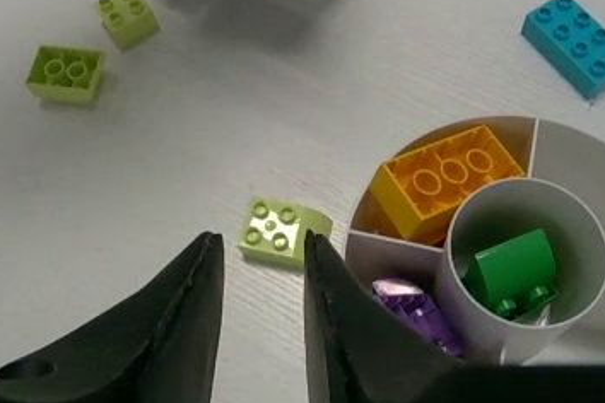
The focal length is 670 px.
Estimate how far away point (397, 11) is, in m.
0.456
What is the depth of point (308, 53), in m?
0.450
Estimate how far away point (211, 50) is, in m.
0.461
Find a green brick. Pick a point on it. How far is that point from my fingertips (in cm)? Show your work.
Where the fingertips would meet: pixel (262, 250), depth ≈ 14.9 cm
Green brick: pixel (129, 19), depth ≈ 45.6 cm
Ahead = object depth - fingertip depth = 45.6 - 14.9 = 30.7 cm
Right of the fingertips ≈ -10.4 cm
Down from the fingertips ≈ -12.3 cm
Total distance = √(ahead² + right² + down²) = √(30.7² + (-10.4)² + (-12.3)²) = 34.7 cm
